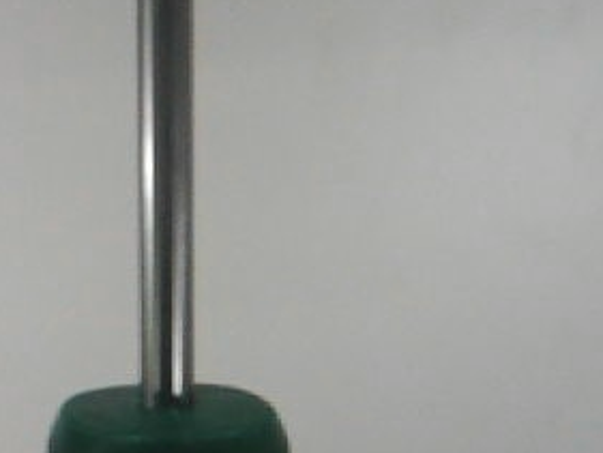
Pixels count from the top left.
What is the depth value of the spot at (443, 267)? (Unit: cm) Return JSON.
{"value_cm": 40.2}
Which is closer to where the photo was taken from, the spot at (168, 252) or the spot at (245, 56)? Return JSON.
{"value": "spot at (168, 252)"}
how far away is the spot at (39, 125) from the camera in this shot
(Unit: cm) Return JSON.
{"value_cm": 38.9}
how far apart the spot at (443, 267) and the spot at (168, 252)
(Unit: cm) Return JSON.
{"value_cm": 29.9}
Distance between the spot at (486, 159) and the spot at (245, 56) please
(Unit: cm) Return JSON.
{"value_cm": 10.1}
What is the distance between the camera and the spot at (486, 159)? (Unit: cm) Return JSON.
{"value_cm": 42.5}
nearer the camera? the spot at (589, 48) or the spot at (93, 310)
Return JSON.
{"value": "spot at (93, 310)"}
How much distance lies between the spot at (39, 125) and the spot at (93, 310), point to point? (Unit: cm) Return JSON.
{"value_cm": 7.6}
